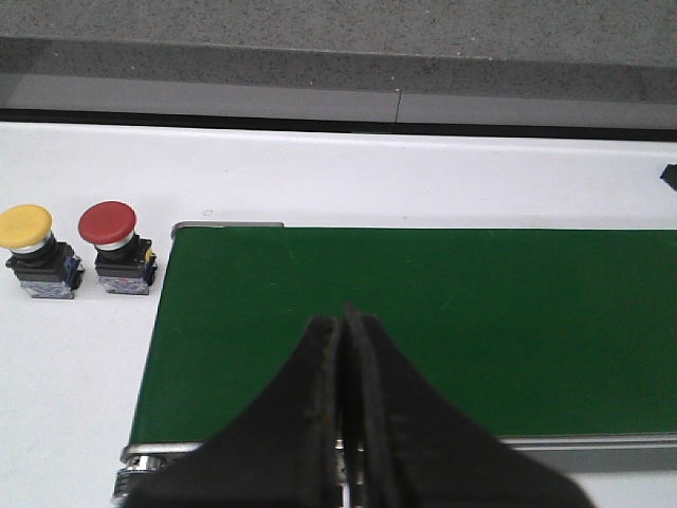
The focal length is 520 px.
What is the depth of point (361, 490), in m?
0.088
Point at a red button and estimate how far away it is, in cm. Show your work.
Position in the image: (109, 221)
Endpoints: (79, 222), (135, 222)
Size in pixels = 135 - 79 = 56 px
True size ~ 3.7 cm
Distance = focal length * true size / size in pixels = 520 * 3.7 / 56 = 34.4 cm
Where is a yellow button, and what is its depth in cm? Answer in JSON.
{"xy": [24, 222], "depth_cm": 35.5}
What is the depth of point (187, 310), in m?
0.327
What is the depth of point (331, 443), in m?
0.076
